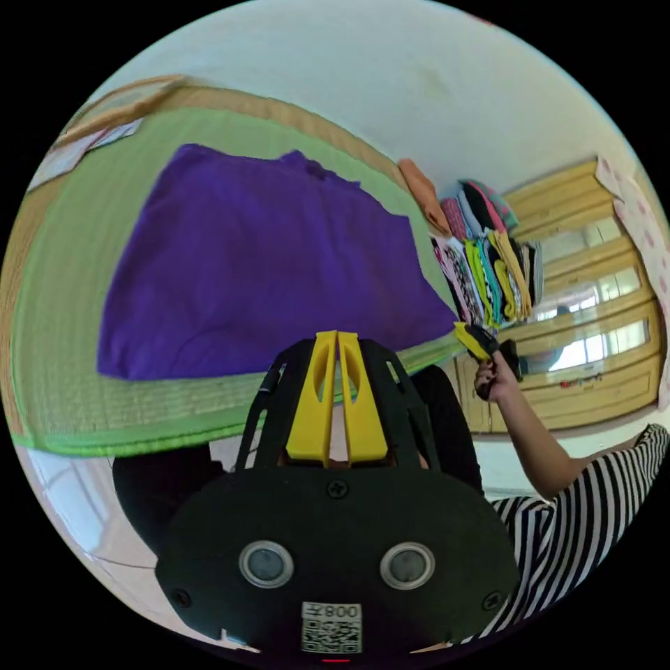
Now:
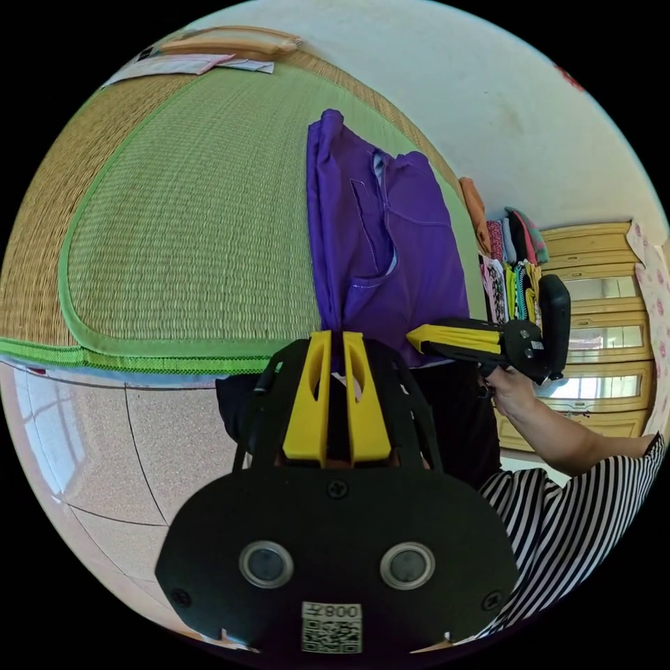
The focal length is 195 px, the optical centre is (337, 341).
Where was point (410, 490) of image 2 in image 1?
on the gripper
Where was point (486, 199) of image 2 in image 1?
[432, 177]
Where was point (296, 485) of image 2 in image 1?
on the gripper
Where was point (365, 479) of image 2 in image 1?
on the gripper
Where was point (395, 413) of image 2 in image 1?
on the gripper
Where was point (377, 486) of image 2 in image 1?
on the gripper
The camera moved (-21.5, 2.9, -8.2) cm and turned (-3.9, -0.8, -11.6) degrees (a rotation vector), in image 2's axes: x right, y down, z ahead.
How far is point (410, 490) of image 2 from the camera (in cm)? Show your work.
Same point in image 1: it moves with the camera, so can't triangulate
Depth by eye ≈ 4.5 cm
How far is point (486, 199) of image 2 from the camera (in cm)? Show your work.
Same point in image 1: (432, 177)
Lens distortion: too large to triangulate
Depth by eye ≈ 96.1 cm
